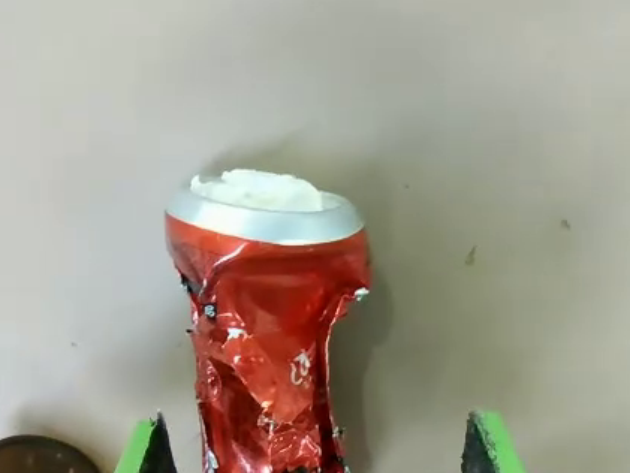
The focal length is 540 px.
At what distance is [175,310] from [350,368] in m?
0.06

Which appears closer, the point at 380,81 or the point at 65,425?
the point at 380,81

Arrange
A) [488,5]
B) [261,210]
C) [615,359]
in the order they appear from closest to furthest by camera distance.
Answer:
[261,210]
[488,5]
[615,359]

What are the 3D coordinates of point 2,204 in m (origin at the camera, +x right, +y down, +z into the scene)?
(-0.114, -0.014, 0.176)

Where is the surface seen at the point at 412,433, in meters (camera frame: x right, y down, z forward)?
(0.036, 0.071, 0.187)

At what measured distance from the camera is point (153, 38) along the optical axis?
0.16 meters

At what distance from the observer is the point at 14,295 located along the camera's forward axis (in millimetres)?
183

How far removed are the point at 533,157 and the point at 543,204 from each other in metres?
0.02

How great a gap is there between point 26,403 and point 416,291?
0.16 metres

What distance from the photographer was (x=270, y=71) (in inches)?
6.48

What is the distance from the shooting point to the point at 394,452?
0.619 feet

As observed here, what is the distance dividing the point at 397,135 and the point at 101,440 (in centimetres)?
16.0

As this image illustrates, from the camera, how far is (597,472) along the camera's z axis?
7.40 inches

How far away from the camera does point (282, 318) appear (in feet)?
0.45

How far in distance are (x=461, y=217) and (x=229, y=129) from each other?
0.08m

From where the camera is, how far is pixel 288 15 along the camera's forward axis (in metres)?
0.16

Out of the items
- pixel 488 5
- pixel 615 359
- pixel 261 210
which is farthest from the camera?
pixel 615 359

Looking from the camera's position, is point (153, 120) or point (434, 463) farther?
point (434, 463)

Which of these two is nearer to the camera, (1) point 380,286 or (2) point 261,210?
(2) point 261,210

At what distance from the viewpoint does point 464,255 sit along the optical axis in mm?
173

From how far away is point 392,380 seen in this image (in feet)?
0.60

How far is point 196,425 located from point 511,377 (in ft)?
0.38

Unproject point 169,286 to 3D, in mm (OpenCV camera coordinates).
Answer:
(-49, 17, 180)
